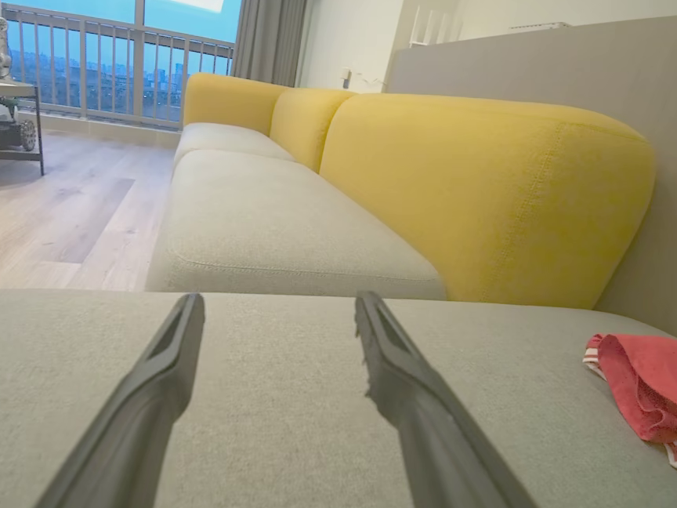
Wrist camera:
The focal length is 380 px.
Comparing how far the spot at (x=400, y=190) and the spot at (x=11, y=110) are from the camera, the nearer is the spot at (x=400, y=190).
In this image, the depth of the spot at (x=465, y=295) is roughly 0.817 m.
Seen from the camera, the spot at (x=184, y=137) lies at a depth of 2.047 m.
Depth-wise, of the spot at (x=444, y=209) and the spot at (x=9, y=168), the nearer is the spot at (x=444, y=209).
The camera sees the spot at (x=536, y=160) at a depth of 0.721 m.
In the real scene, the spot at (x=9, y=168) and the spot at (x=536, y=160) are separated by 2.501 m, point to point.
